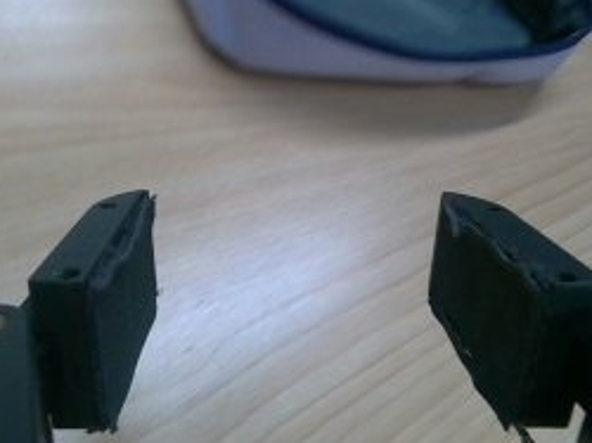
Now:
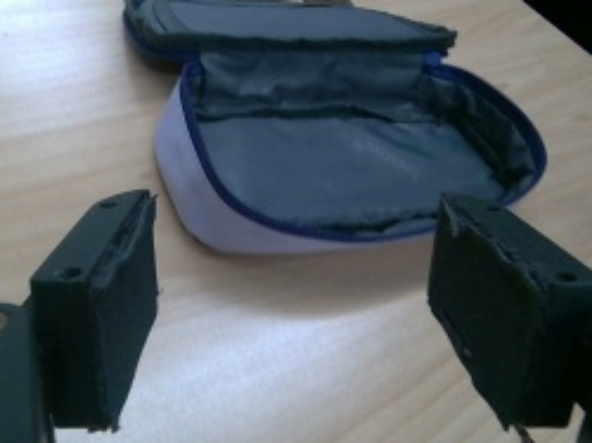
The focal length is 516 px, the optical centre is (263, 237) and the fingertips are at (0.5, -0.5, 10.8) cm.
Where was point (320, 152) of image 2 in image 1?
out of view
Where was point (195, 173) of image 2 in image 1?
out of view
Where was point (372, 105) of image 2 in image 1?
out of view
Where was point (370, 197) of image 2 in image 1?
[404, 37]
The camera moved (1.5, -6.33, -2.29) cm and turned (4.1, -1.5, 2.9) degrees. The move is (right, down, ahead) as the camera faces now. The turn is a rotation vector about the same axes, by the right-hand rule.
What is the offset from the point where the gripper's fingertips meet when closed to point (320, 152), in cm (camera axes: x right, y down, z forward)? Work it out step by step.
Same point in image 1: out of view, so can't triangulate
Depth by eye ≈ 30.3 cm
Right of the camera = (x - centre x) · depth / focal length = (320 - 263) · 30.3 / 516 = 3.3 cm
Down from the camera = (y - centre y) · depth / focal length = (152 - 237) · 30.3 / 516 = -5.0 cm
From the fingertips = (right, down, depth) - fingertips = (3.3, -5.0, 30.3) - (0.5, -0.5, 10.8) = (2.8, -4.5, 19.5) cm
Between the fingers? no
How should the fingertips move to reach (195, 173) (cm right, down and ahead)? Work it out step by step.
Same point in image 1: out of view, so can't triangulate
Depth by eye ≈ 23.5 cm
Right of the camera = (x - centre x) · depth / focal length = (195 - 263) · 23.5 / 516 = -3.1 cm
Down from the camera = (y - centre y) · depth / focal length = (173 - 237) · 23.5 / 516 = -2.9 cm
From the fingertips = (right, down, depth) - fingertips = (-3.1, -2.9, 23.5) - (0.5, -0.5, 10.8) = (-3.6, -2.4, 12.7) cm
Between the fingers? no
